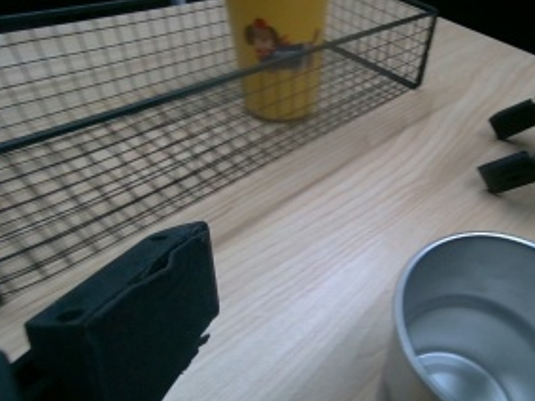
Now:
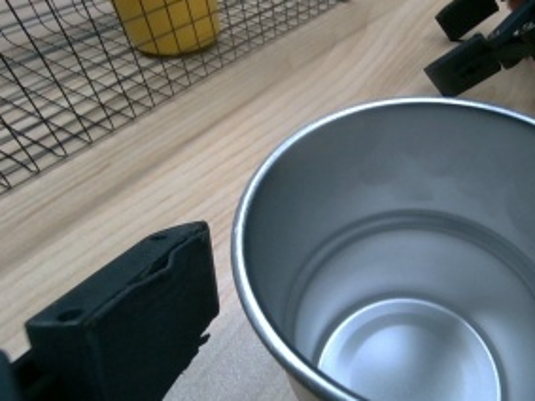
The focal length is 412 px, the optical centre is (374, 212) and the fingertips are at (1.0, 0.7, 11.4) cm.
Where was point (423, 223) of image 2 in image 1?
[480, 306]
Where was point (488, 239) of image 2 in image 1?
[523, 325]
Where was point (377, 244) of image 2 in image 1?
[443, 314]
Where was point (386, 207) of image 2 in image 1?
[458, 291]
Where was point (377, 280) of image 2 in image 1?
[436, 338]
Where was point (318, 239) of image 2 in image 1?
[411, 307]
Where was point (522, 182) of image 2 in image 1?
out of view
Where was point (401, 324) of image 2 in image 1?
[447, 372]
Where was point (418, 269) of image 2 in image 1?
[467, 335]
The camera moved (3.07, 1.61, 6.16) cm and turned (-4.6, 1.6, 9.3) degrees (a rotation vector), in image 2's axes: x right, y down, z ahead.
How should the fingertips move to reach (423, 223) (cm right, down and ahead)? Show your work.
In image 1: (480, 306)
Lens distortion: small
With the camera's turn undone = (480, 306) rotated by (4.6, -1.6, -9.3) degrees = (477, 254)
Parallax in x = 477 - 423 = 54 px
Pixels from centre = 477 - 374 = 103 px
Depth = (focal length · move right - pixels from centre · move ahead) / parallax = (412 · 3.07 - 103 · 6.16) / 54 = (1264.84 - 634.48) / 54 = 630.36 / 54 = 11.7 cm
Right of the camera = (x - centre x) · depth / focal length = (423 - 374) · 11.7 / 412 = 1.4 cm
Down from the camera = (y - centre y) · depth / focal length = (223 - 212) · 11.7 / 412 = 0.3 cm
Offset = (right, down, depth) - fingertips = (1.4, 0.3, 11.7) - (1.0, 0.7, 11.4) = (0.4, -0.4, 0.3) cm
Between the fingers? yes
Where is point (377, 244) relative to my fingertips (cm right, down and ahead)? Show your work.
In image 1: (443, 314)
Lens distortion: small
With the camera's turn undone = (443, 314) rotated by (4.6, -1.6, -9.3) degrees = (443, 268)
Parallax in x = 443 - 377 = 66 px
Pixels from centre = 443 - 374 = 69 px
Depth = (focal length · move right - pixels from centre · move ahead) / parallax = (412 · 3.07 - 69 · 6.16) / 66 = (1264.84 - 425.04) / 66 = 839.8 / 66 = 12.7 cm
Right of the camera = (x - centre x) · depth / focal length = (377 - 374) · 12.7 / 412 = 0.1 cm
Down from the camera = (y - centre y) · depth / focal length = (244 - 212) · 12.7 / 412 = 1.0 cm
Offset = (right, down, depth) - fingertips = (0.1, 1.0, 12.7) - (1.0, 0.7, 11.4) = (-0.9, 0.3, 1.3) cm
Between the fingers? maybe
